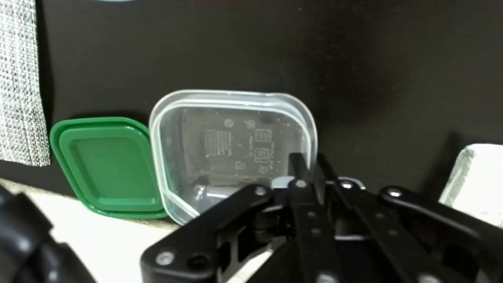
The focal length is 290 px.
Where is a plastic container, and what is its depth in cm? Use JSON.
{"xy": [234, 152], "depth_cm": 19.1}
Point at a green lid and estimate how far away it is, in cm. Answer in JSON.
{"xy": [114, 169], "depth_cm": 22.2}
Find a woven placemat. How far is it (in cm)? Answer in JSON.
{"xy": [19, 87], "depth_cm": 20.3}
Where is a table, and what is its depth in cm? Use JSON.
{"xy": [373, 78], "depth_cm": 16.0}
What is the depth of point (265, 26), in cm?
15.7
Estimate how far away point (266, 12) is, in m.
0.153
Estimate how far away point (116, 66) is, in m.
0.185
